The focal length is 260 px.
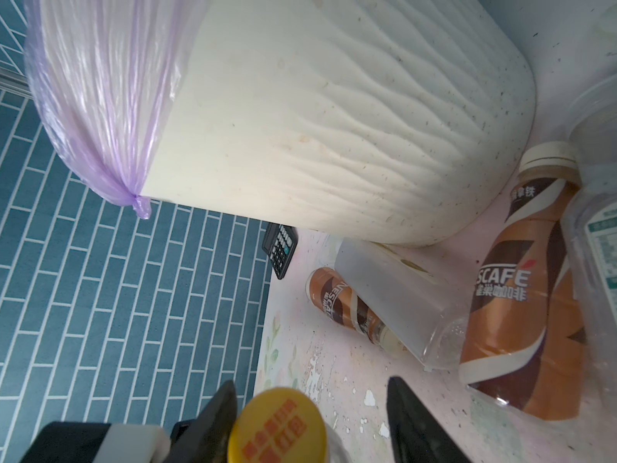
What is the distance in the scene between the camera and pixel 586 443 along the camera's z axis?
15.1 cm

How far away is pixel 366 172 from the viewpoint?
0.183 meters

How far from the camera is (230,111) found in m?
0.139

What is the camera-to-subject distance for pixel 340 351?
0.389 m

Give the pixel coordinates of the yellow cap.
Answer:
[277, 424]

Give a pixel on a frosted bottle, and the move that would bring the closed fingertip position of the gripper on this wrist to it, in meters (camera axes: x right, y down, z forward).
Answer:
[394, 288], offset (0.081, -0.004, 0.149)

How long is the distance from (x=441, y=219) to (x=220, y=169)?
190mm

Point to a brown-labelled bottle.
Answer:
(526, 288)

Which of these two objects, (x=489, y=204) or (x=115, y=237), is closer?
(x=489, y=204)

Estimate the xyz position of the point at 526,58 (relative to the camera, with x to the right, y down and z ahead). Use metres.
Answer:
(0.195, -0.145, 0.239)

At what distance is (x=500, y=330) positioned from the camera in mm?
152

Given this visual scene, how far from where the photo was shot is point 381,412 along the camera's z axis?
0.294 metres

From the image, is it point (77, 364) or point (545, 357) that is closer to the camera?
point (545, 357)

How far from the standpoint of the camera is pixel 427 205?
8.58 inches

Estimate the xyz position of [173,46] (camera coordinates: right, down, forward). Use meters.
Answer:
(-0.059, -0.076, 0.118)

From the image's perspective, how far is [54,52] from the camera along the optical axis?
0.363ft

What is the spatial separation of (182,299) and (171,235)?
0.172 m

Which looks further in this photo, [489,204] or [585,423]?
[489,204]

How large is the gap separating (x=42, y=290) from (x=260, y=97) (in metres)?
0.776

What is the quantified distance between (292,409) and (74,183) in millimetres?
844
